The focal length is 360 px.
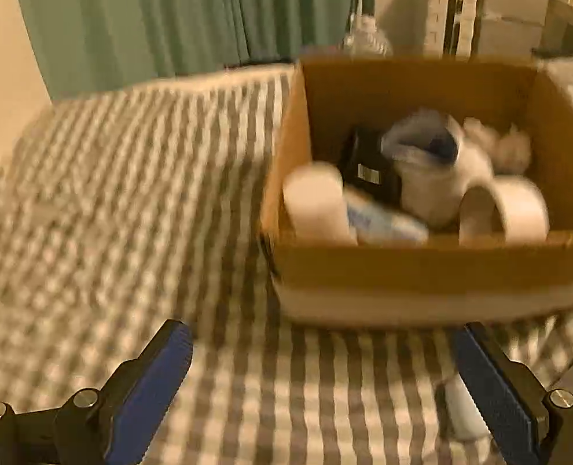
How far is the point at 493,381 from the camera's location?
7.5 centimetres

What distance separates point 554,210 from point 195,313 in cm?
29.3

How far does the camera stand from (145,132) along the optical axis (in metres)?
0.398

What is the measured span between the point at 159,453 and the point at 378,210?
21.0 centimetres

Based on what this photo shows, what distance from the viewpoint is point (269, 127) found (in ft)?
1.266

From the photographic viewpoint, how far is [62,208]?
12.63 inches

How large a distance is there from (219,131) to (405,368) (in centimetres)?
31.0

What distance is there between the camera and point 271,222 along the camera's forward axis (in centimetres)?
17.3

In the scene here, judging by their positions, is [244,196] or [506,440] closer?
[506,440]

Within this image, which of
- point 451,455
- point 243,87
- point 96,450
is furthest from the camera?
point 243,87

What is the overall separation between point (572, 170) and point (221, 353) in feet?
0.944

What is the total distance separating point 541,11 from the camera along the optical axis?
133.8cm

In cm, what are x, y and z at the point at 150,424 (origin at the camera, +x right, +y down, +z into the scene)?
(-3.7, 5.0, 7.9)

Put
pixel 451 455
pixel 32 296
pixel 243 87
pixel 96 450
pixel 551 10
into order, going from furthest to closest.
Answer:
1. pixel 551 10
2. pixel 243 87
3. pixel 32 296
4. pixel 451 455
5. pixel 96 450

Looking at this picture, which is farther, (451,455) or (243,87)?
(243,87)

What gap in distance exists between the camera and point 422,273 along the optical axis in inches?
6.55

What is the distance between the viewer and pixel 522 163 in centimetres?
26.0

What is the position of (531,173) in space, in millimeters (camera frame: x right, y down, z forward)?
(218, -53, 262)

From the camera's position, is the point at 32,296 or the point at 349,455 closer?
the point at 349,455

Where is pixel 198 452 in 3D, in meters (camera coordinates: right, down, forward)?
(-0.054, 0.126, 0.174)

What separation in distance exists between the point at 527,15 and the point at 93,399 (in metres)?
2.264

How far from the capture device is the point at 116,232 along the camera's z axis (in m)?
0.303

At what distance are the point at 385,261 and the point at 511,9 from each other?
205.9 cm
